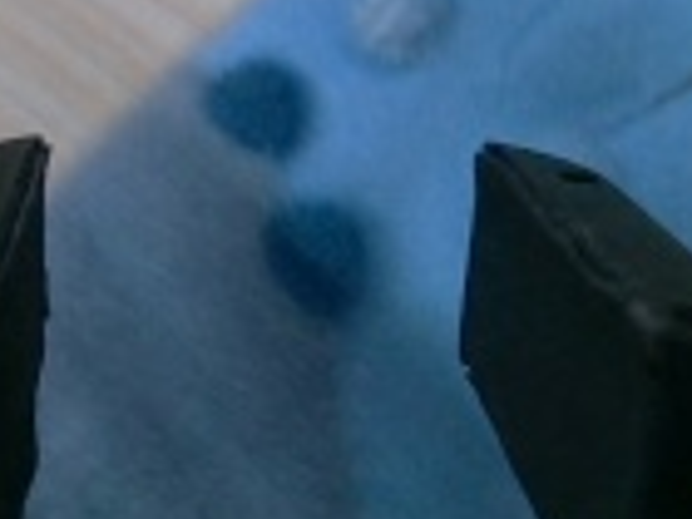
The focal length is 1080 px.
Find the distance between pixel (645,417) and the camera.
approximately 7.6 cm
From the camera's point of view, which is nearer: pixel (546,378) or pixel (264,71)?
pixel (546,378)
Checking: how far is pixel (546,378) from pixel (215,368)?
approximately 5.8 cm
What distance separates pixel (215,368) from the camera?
approximately 13.8 cm
